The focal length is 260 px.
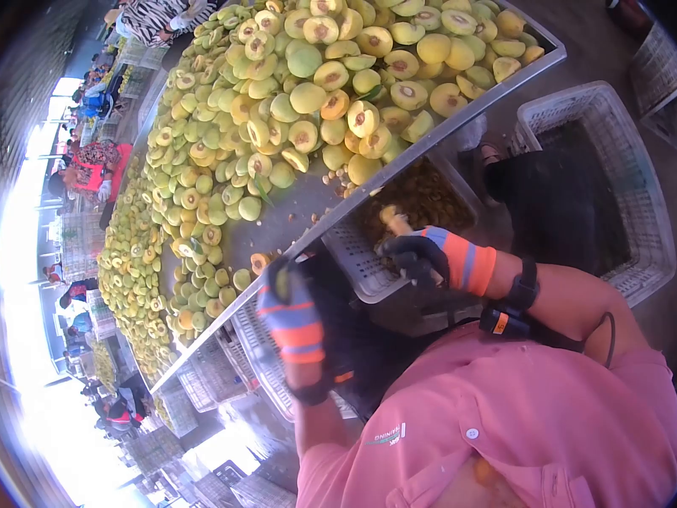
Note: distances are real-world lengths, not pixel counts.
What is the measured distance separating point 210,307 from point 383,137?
0.619 meters

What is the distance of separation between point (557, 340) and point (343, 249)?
54.0 centimetres

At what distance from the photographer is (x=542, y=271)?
252 mm

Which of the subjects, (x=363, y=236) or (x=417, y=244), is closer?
(x=417, y=244)

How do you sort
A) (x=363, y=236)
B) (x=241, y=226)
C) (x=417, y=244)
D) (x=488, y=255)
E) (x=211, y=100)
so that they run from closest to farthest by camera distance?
(x=488, y=255), (x=417, y=244), (x=211, y=100), (x=241, y=226), (x=363, y=236)

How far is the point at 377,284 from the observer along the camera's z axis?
715 millimetres

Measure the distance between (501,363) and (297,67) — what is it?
1.615 feet

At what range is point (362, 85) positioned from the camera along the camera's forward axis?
0.356 m

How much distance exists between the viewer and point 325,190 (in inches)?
19.86

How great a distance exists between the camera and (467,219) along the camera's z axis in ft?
2.340

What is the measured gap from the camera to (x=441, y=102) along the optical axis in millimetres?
343

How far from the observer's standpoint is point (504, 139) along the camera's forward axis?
0.664m

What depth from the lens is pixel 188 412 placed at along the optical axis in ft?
6.290

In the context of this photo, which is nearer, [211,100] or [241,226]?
[211,100]

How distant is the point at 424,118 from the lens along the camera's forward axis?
1.183 ft

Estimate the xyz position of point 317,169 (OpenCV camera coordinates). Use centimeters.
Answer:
(-4.4, -17.2, 51.1)

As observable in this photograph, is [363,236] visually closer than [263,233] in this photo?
No

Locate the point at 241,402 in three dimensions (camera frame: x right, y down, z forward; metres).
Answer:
(-0.646, 0.955, 1.410)

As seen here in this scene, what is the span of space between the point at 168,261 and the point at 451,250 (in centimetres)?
103.7

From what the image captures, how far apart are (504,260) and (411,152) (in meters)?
0.211

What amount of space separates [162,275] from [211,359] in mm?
537

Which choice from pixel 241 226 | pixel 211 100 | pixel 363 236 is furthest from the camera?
pixel 363 236

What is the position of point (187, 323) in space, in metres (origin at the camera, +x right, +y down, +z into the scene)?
(-0.490, 0.216, 0.716)
